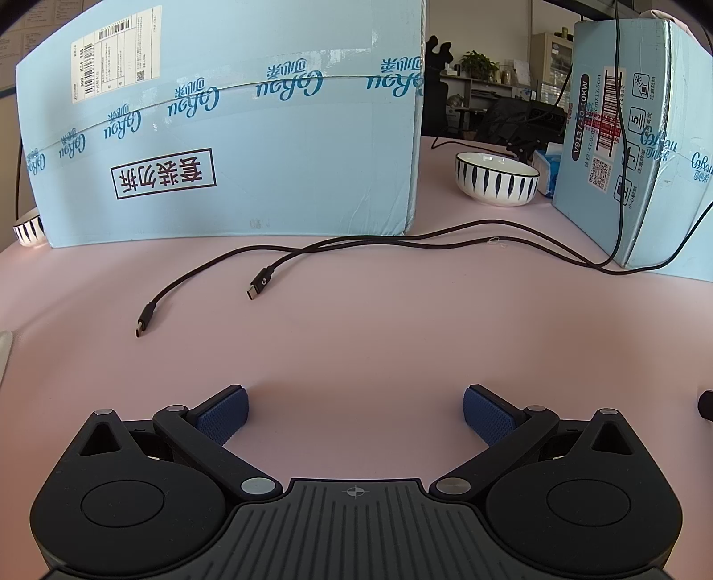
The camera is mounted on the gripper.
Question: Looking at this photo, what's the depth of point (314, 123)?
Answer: About 226mm.

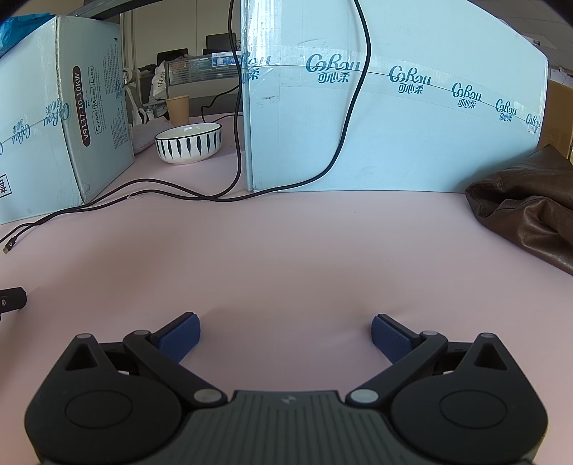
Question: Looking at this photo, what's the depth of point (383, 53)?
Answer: About 195mm.

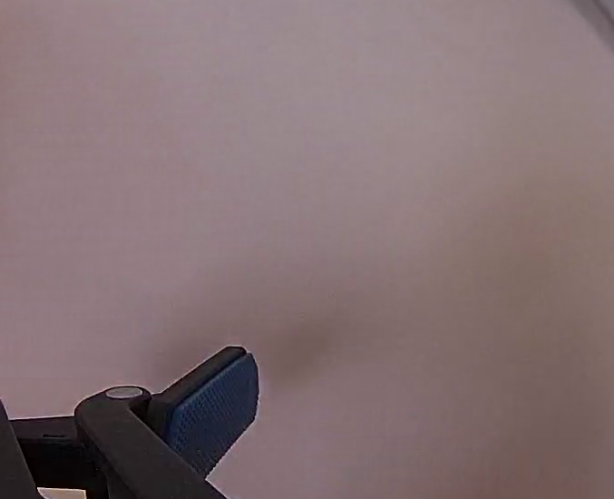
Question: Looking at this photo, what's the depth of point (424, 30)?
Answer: About 278mm.

